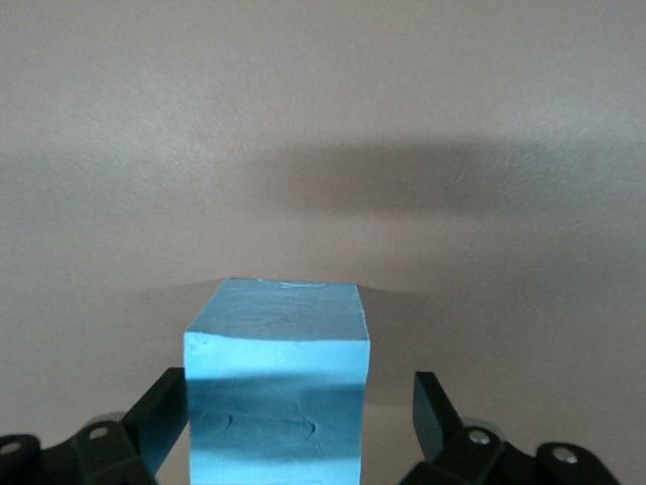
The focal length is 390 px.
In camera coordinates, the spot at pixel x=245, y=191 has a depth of 170 millimetres.
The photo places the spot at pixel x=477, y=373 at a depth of 189 millimetres.
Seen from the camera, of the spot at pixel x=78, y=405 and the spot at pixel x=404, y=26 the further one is the spot at pixel x=78, y=405.
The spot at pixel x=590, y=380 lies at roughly 190 millimetres from the camera.
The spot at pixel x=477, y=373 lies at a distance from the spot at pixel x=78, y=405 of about 196 millimetres.
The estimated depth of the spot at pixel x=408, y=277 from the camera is 178 millimetres.
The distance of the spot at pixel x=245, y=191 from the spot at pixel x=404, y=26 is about 94 millimetres.
